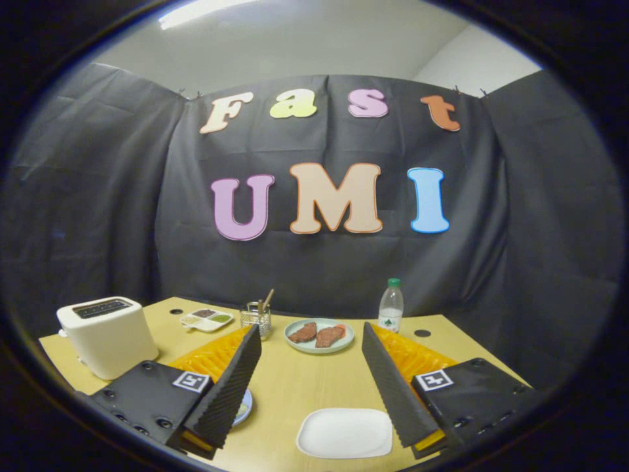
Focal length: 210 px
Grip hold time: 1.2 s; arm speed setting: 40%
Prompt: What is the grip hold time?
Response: 1.2 s

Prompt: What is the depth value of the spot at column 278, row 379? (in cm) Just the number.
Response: 38.3

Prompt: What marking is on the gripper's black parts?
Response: Black-and-white square marker tags

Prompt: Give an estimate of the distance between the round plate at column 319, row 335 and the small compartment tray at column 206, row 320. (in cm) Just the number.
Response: 41.8

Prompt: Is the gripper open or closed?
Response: The gripper is open.

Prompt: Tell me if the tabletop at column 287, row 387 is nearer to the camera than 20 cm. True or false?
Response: false

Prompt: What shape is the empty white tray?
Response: It is a rectangle with rounded corners.

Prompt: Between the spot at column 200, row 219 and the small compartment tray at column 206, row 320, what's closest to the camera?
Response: small compartment tray at column 206, row 320

